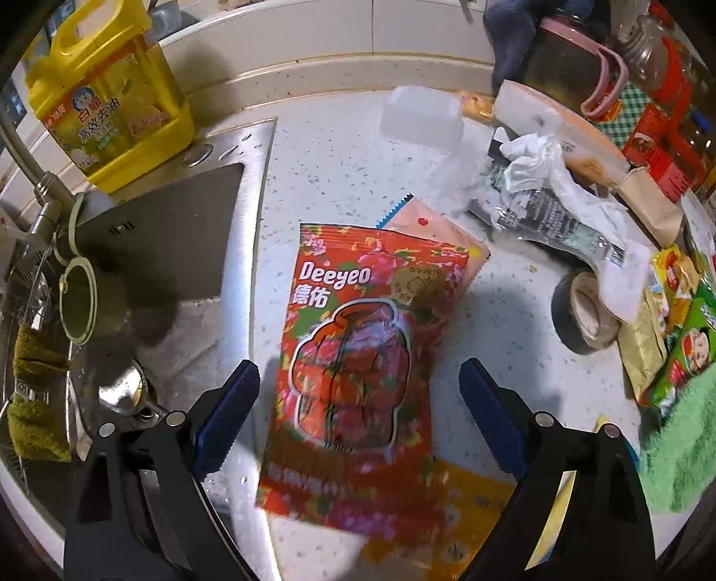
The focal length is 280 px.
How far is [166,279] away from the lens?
32.3 cm

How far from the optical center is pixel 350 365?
9.9cm

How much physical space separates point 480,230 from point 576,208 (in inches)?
2.55

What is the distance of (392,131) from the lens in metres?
0.20

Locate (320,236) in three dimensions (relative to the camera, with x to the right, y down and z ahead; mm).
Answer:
(-19, -26, 132)

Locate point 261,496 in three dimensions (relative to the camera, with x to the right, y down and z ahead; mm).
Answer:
(-42, 88, 88)

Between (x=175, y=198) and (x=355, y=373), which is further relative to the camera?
(x=175, y=198)

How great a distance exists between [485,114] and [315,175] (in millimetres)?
180

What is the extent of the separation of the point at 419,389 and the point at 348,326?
0.121 feet

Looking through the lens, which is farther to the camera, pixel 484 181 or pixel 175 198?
pixel 175 198

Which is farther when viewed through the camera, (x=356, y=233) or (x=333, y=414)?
(x=356, y=233)

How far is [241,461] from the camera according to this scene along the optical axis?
10.6 cm

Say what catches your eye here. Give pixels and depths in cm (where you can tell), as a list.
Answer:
- pink sachet (429, 232)
- grey tape roll (581, 313): 11.0 cm
- yellow wrapper (465, 514): 8.7 cm

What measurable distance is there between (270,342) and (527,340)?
0.14m

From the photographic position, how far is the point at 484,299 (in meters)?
0.14

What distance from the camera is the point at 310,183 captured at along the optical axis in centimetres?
17.8

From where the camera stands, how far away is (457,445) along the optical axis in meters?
0.11

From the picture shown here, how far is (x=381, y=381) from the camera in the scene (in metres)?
0.10
